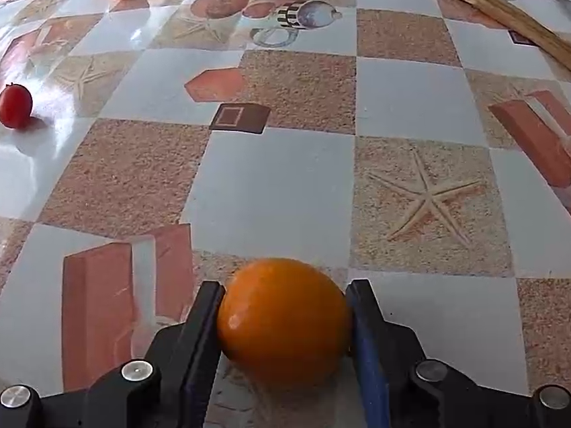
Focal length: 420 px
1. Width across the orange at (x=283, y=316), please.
~0.033 metres
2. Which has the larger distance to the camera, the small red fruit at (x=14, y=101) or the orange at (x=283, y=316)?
the small red fruit
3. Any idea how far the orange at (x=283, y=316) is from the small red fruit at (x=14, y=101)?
~0.185 metres
